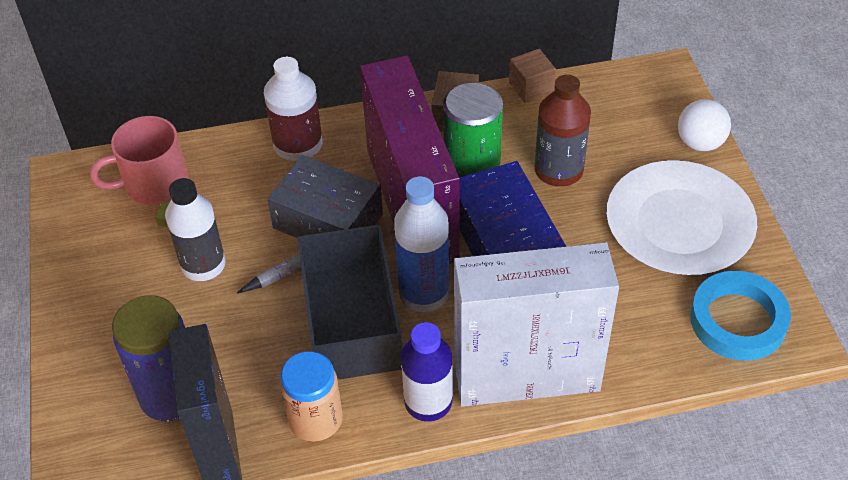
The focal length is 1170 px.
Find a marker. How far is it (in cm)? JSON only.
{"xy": [273, 274], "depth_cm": 140.4}
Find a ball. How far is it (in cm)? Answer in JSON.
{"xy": [704, 125], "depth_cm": 148.4}
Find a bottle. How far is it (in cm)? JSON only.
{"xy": [292, 111], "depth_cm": 146.8}
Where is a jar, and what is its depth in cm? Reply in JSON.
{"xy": [148, 352], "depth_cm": 119.2}
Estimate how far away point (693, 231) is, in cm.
144.5
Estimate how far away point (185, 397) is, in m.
1.12
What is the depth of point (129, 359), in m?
1.20
